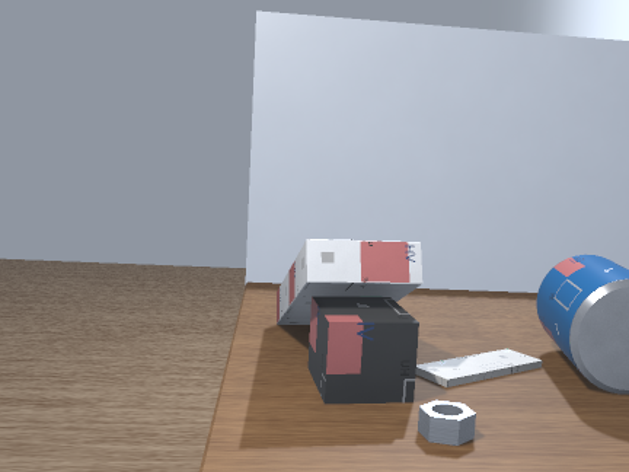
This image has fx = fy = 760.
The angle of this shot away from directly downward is 82 deg.
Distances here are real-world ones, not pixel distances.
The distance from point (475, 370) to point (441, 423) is 11.7 cm.
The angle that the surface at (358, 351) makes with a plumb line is 0 deg.
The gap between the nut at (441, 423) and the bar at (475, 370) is 6.5 cm.
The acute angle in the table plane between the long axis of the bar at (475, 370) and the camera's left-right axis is 34 deg.
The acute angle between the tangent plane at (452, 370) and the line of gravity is 89 deg.
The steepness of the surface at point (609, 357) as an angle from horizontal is 90 deg.
